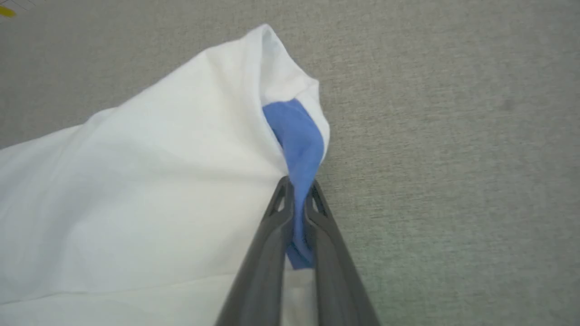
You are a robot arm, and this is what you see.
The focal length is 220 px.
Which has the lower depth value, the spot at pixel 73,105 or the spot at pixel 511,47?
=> the spot at pixel 511,47
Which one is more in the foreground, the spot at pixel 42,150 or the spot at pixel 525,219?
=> the spot at pixel 525,219
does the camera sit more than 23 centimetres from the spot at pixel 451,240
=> no
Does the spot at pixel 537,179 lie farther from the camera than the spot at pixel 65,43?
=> no
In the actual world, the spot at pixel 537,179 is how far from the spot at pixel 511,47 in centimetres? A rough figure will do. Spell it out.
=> eight centimetres
